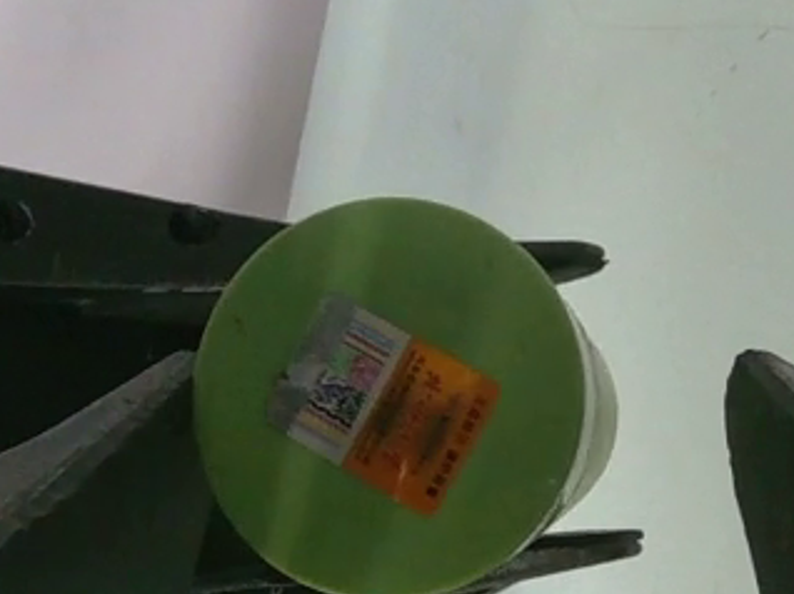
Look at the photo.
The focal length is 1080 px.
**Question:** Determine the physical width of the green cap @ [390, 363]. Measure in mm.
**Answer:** 46 mm

